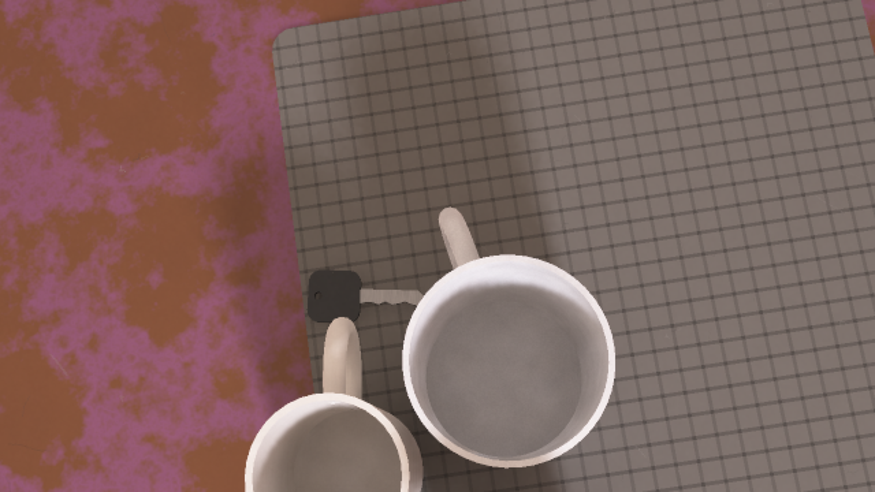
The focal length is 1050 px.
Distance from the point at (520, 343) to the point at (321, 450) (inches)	4.4
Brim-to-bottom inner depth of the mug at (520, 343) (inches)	4.0
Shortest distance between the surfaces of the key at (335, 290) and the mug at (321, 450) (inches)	1.1
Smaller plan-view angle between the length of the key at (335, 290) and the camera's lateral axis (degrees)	2
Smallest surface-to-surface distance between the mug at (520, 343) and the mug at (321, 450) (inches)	0.4
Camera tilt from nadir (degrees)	12
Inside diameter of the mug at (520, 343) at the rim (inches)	3.1
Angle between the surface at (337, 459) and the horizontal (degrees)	0
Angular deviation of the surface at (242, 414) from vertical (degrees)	90
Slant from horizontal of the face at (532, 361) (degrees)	0
